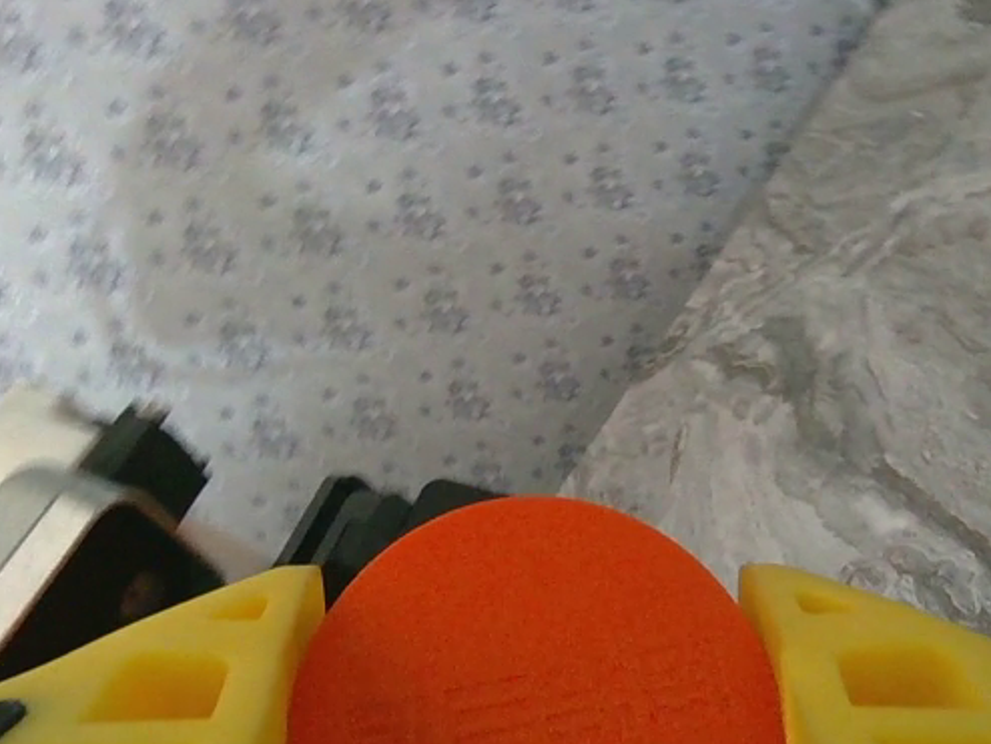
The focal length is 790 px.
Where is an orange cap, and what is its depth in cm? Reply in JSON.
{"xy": [532, 644], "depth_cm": 7.9}
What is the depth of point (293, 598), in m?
0.09
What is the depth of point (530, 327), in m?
0.72
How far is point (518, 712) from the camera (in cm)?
7.5
